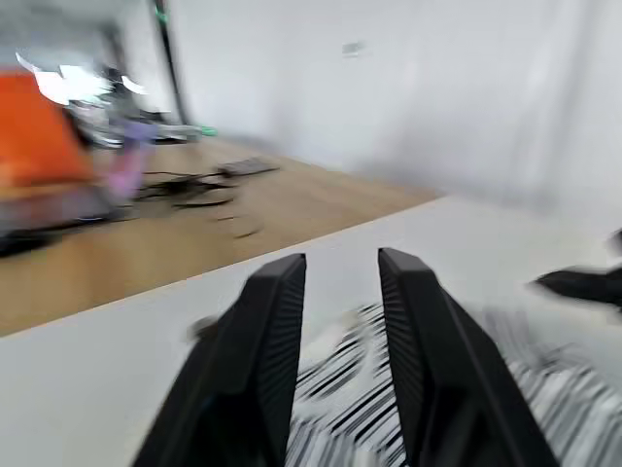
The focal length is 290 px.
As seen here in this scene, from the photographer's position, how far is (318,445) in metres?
0.25

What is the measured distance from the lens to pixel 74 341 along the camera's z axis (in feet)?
1.12

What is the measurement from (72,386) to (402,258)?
359 mm

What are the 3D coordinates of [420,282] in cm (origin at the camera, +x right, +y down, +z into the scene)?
(2.3, 0.8, 7.1)

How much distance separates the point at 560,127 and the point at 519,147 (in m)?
0.10

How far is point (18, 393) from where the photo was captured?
0.27 meters

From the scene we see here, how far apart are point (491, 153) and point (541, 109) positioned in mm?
158

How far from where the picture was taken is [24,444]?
231 mm

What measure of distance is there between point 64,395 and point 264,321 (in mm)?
337

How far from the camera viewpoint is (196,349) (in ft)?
0.20

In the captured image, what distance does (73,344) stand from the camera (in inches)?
13.27

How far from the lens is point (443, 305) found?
66 mm

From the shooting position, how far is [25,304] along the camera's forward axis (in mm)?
401

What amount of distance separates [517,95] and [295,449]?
1.01 m

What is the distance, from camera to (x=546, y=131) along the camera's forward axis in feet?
2.64

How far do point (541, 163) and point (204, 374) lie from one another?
1035 millimetres

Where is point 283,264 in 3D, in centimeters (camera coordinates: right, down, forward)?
(-1.1, 0.4, 8.4)

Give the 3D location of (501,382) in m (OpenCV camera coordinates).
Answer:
(0.033, 0.024, 0.054)
